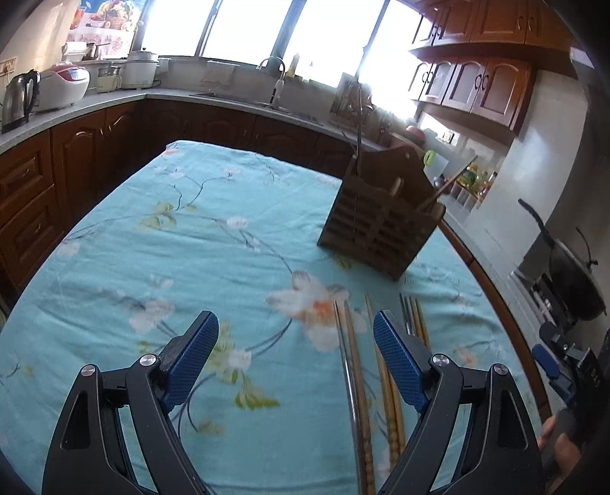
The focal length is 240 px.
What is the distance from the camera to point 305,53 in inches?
53.79

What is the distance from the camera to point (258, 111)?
1.082 meters

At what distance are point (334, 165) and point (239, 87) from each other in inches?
37.71

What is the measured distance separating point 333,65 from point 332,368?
2023mm

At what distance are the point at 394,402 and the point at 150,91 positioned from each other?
1.761m

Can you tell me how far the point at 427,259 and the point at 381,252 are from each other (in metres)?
0.185

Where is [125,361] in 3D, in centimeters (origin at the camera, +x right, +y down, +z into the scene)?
(-13.3, 8.8, 13.5)

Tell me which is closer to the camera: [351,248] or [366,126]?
[351,248]

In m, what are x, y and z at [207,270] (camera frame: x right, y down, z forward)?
(-0.093, 0.022, 0.241)

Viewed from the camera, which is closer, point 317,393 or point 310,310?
point 317,393

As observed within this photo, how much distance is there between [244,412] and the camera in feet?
0.470

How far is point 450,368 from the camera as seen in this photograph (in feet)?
0.200

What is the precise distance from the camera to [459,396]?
0.048m

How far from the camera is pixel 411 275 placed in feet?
1.209

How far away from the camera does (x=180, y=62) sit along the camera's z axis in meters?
1.215

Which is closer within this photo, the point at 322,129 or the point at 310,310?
the point at 310,310

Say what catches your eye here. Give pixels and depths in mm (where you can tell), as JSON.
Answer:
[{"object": "stove", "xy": [548, 302]}, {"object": "brown wooden utensil holder", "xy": [379, 225], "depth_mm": 305}, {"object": "teal floral tablecloth", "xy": [191, 244], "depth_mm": 263}]

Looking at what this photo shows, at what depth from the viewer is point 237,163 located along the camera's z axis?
0.497 m
